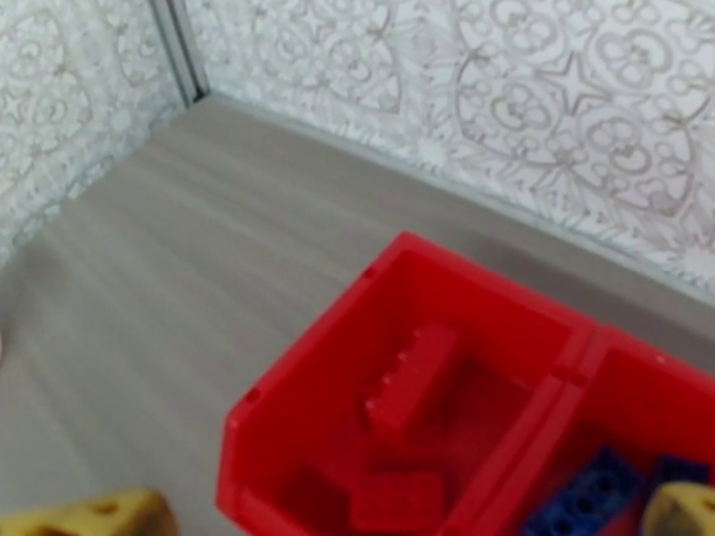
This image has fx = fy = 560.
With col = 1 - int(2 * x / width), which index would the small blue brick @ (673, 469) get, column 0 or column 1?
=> column 0
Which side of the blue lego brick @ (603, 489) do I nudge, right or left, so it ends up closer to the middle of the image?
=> right
